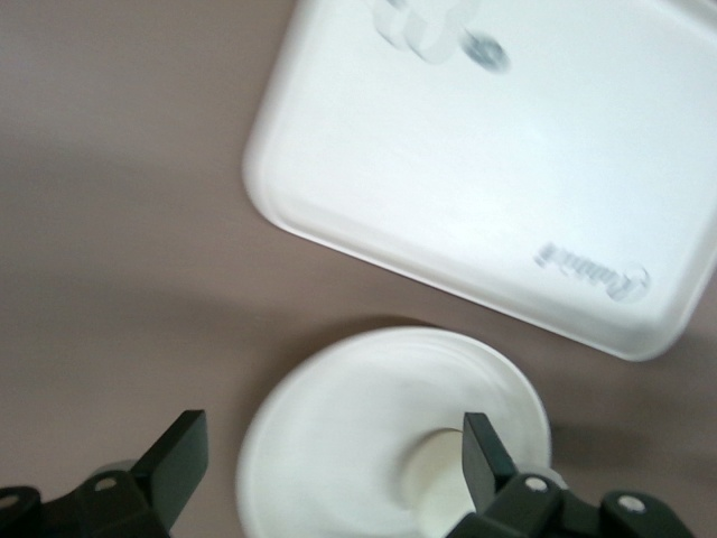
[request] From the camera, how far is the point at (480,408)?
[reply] Maybe 29.3 centimetres.
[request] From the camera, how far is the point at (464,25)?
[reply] Maybe 24.6 centimetres.
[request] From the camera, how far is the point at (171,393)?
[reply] Maybe 26.7 centimetres.
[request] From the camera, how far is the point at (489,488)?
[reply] Maybe 11.9 centimetres.
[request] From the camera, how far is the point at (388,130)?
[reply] Maybe 25.0 centimetres.
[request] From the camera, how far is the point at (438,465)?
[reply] Maybe 27.2 centimetres.
